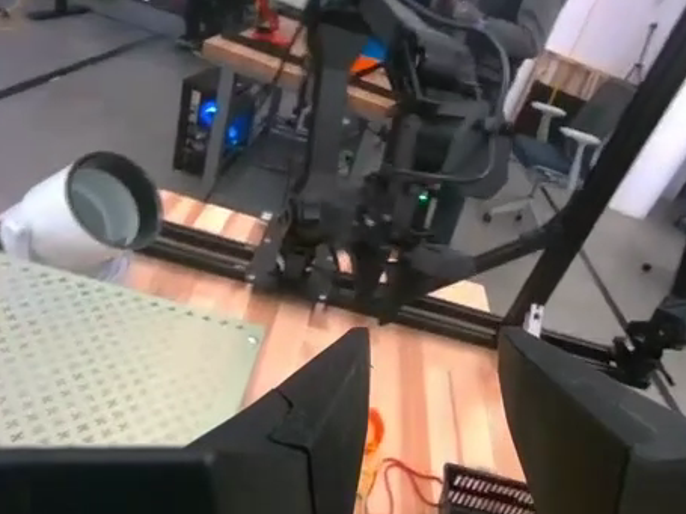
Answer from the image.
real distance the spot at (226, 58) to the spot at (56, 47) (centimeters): 244
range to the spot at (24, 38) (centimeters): 351
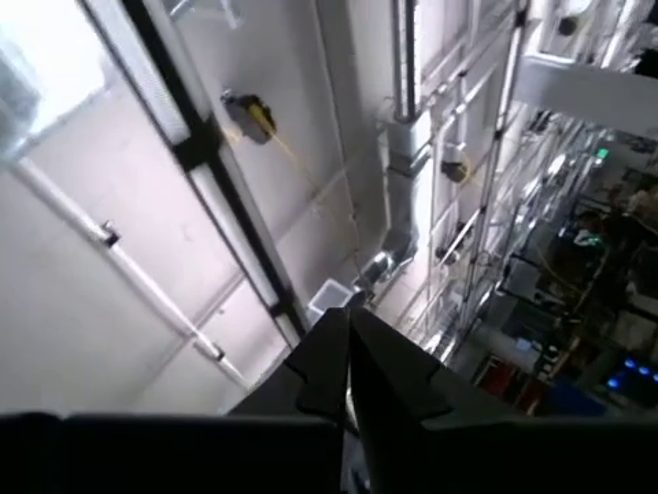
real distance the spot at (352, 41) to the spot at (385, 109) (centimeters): 71
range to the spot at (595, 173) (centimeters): 503
